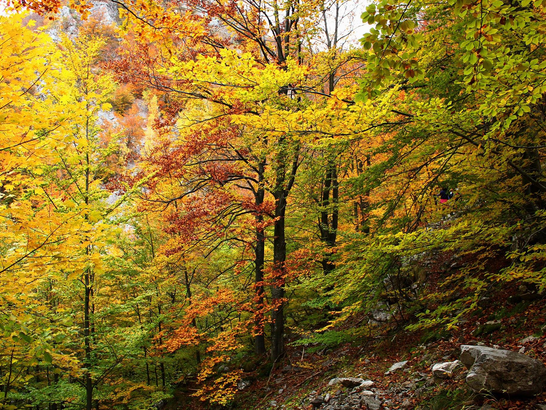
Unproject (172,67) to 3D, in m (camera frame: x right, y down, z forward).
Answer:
(-1.59, -2.17, 5.25)

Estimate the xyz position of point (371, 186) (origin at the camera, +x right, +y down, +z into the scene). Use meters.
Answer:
(1.43, -0.26, 4.81)

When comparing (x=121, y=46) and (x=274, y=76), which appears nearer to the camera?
(x=274, y=76)

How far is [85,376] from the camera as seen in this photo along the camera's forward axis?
334 inches

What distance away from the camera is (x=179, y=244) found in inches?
348

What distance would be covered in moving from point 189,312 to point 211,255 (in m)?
4.75

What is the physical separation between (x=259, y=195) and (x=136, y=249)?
17.8 feet

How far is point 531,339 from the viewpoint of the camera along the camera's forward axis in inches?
157

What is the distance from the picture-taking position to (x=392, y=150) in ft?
14.8

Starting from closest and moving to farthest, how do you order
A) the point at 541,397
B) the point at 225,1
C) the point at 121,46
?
the point at 541,397 → the point at 225,1 → the point at 121,46

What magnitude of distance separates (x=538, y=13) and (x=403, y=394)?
4.61 m

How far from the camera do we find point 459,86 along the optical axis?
4.44 metres

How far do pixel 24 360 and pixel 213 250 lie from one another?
15.4 feet

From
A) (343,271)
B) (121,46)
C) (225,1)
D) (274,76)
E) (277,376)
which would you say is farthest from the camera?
(121,46)

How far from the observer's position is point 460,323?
5.51 metres

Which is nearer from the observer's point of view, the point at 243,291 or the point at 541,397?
the point at 541,397

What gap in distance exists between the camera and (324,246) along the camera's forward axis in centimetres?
938

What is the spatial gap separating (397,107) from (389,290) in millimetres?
5267

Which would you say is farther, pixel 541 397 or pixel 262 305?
pixel 262 305

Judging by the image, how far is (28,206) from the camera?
152 inches

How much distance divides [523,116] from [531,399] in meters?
3.07

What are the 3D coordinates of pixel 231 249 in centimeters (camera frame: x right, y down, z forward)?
(-144, 153, 1147)

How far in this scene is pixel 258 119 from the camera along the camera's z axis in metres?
4.15
